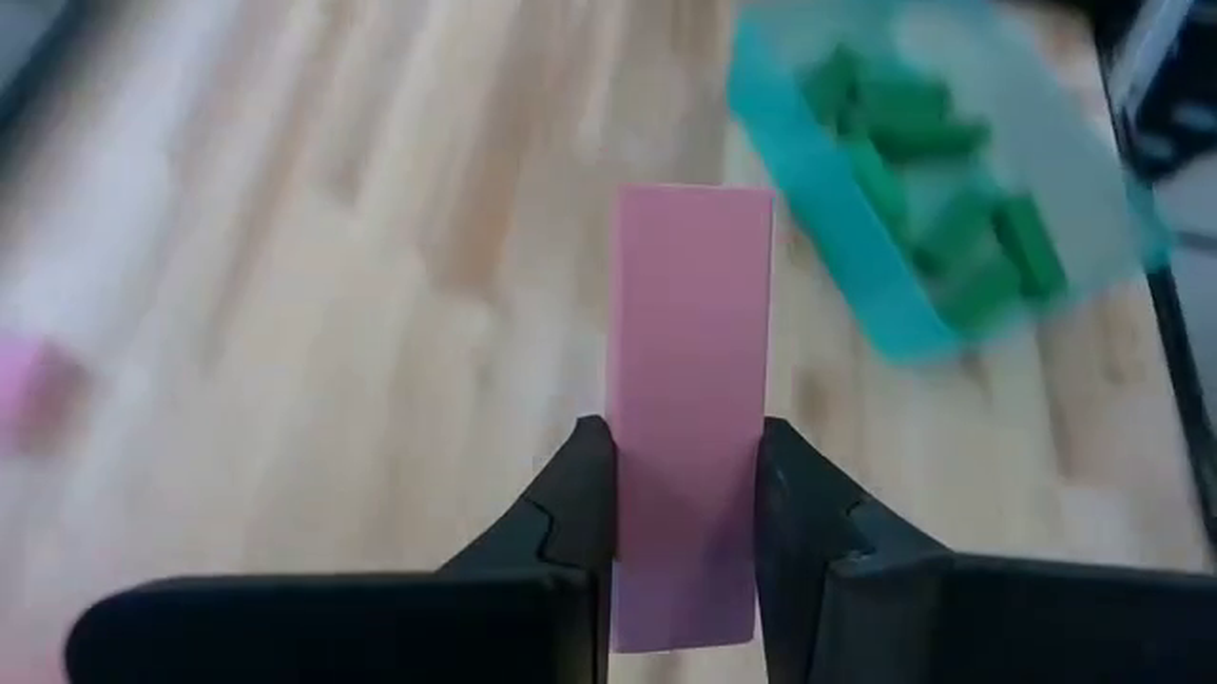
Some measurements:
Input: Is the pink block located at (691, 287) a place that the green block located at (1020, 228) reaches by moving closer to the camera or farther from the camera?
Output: Closer
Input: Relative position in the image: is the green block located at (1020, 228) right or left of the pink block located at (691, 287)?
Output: Right
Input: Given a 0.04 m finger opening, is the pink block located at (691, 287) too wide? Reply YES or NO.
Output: NO
